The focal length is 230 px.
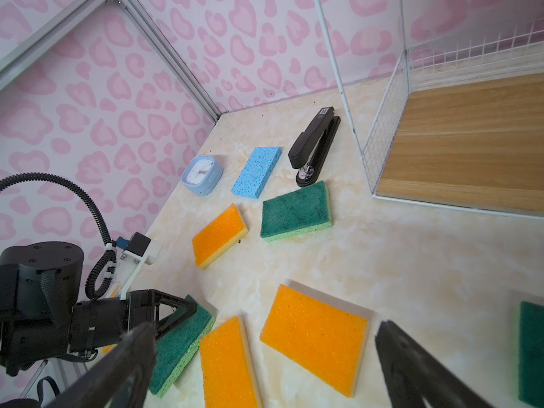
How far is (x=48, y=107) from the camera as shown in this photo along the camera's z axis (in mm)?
512

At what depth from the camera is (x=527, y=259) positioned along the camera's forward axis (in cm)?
22.1

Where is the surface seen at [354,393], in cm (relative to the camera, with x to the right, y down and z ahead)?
(8.1, 17.6, 22.7)

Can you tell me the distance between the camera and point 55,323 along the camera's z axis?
24.5 centimetres

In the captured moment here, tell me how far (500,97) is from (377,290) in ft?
0.927

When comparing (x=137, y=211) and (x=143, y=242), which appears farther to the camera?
(x=137, y=211)

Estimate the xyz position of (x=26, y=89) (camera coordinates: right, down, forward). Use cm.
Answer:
(-53.6, -23.5, 48.4)

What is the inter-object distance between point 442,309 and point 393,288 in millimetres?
46

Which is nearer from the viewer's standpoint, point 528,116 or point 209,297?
point 528,116

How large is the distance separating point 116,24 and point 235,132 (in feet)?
1.310

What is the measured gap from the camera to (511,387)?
188 millimetres

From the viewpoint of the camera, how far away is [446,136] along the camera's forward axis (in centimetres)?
31.1

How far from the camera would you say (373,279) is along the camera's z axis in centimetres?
27.7

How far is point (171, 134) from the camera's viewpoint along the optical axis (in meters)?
0.733

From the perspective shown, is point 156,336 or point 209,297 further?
point 209,297

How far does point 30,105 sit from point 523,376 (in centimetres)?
85.4

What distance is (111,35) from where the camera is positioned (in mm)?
586

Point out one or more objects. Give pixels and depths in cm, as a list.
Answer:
- orange sponge (315, 338): 25.7 cm
